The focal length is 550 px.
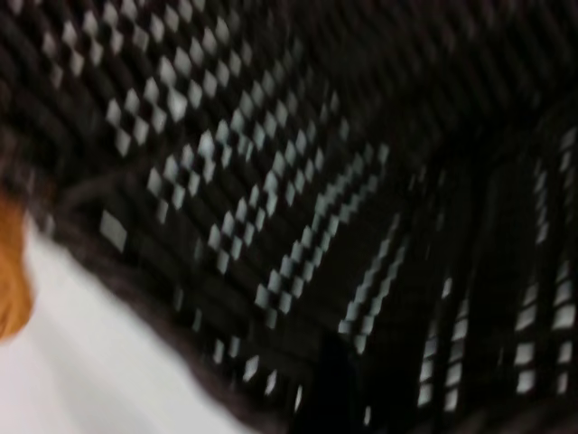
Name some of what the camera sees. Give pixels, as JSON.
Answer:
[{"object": "brown basket", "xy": [135, 203]}]

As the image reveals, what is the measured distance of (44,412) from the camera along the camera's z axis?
1.071ft

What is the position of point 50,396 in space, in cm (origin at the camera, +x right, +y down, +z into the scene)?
(-13.8, 10.3, 32.7)

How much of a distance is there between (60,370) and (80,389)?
1.6cm

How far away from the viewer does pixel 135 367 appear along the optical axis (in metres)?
0.326

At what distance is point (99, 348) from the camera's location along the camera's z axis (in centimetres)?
32.7

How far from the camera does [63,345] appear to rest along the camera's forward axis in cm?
32.8

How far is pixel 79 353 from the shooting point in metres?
0.328

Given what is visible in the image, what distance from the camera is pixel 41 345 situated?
32.8 centimetres

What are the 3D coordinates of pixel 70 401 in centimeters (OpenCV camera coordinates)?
(-12.6, 10.6, 32.8)

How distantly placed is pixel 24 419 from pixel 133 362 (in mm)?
71

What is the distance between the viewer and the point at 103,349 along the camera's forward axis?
1.074 ft

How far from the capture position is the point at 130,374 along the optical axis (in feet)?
1.072
